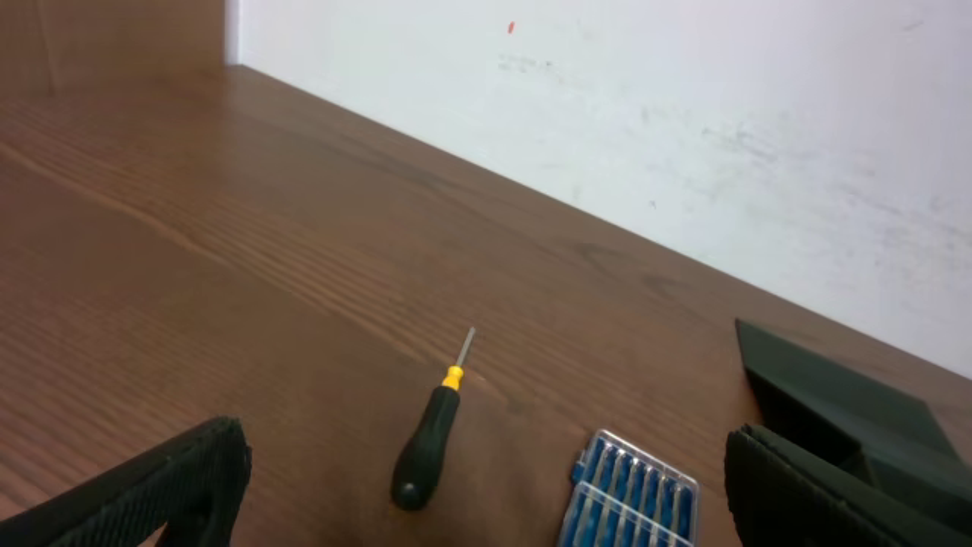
* **the screwdriver lateral displacement from the jaws:** left: 34 mm
* **jaw tips to the screwdriver forward along the gripper's axis:** 119 mm
